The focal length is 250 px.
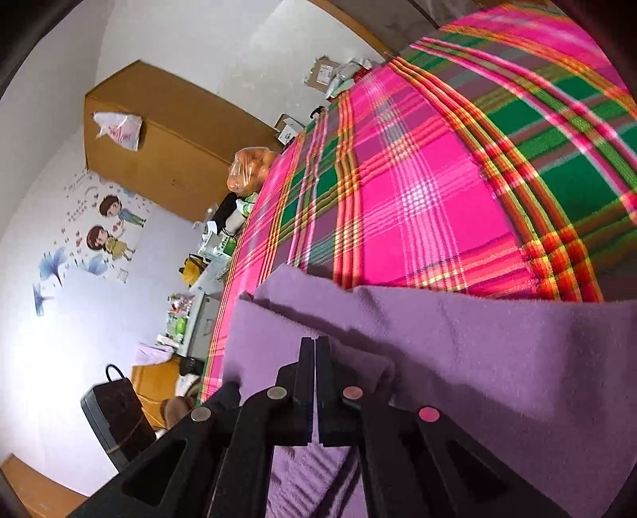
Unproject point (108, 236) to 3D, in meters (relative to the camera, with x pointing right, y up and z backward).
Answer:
(-1.583, 0.324, -1.334)

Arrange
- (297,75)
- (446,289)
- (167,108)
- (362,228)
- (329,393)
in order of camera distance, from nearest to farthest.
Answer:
(329,393)
(446,289)
(362,228)
(167,108)
(297,75)

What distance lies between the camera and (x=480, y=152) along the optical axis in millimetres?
109

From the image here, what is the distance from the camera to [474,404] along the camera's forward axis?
6.7cm

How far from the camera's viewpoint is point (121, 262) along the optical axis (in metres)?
1.382

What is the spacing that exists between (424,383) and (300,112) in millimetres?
1800

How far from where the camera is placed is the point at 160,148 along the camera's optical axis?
1.112 metres

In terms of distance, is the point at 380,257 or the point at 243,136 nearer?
the point at 380,257

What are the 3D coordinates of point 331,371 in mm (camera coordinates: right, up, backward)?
(6, -36, -91)

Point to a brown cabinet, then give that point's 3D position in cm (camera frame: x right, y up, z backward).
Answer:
(159, 140), at (-92.8, 82.9, -105.4)

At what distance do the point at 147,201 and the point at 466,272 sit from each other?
2.186 metres

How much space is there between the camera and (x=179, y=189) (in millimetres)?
1451

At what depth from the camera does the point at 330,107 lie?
0.418m

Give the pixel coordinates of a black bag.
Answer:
[116, 414]

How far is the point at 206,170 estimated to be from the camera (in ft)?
4.236

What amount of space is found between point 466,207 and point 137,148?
170.1 cm

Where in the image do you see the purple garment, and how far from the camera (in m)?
[478,351], 0.075 m

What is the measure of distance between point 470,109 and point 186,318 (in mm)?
1600

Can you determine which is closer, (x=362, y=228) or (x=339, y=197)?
(x=362, y=228)

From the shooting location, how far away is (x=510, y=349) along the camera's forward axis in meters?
0.063
